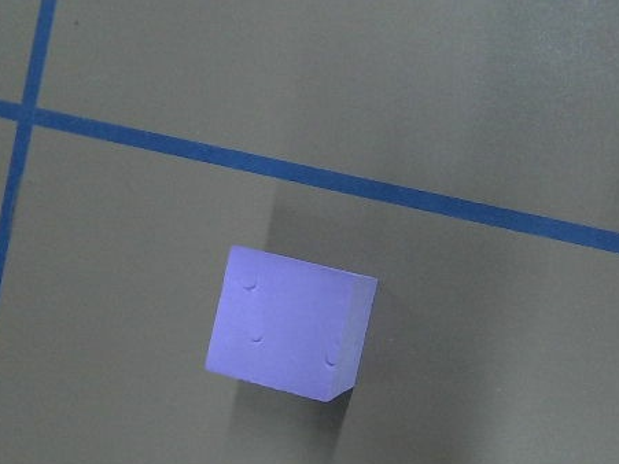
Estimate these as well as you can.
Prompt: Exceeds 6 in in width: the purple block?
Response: No.

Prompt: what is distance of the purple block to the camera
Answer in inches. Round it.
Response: 11 in, roughly.

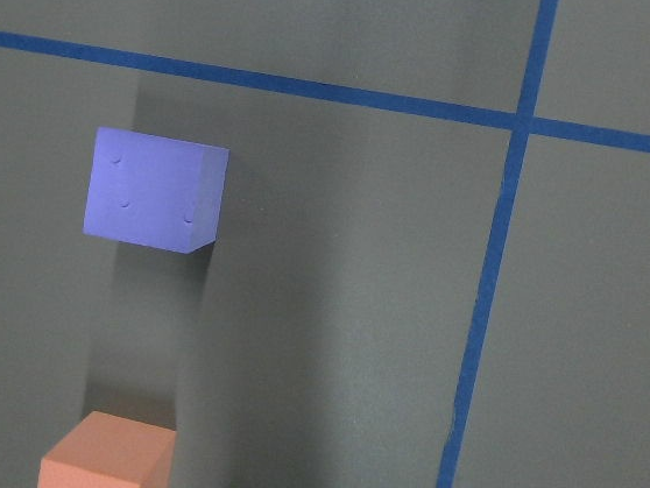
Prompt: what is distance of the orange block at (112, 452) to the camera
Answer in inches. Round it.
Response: 13 in, roughly.

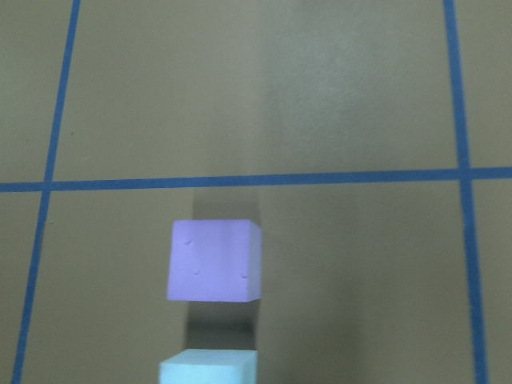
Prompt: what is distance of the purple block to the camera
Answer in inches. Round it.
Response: 11 in, roughly.

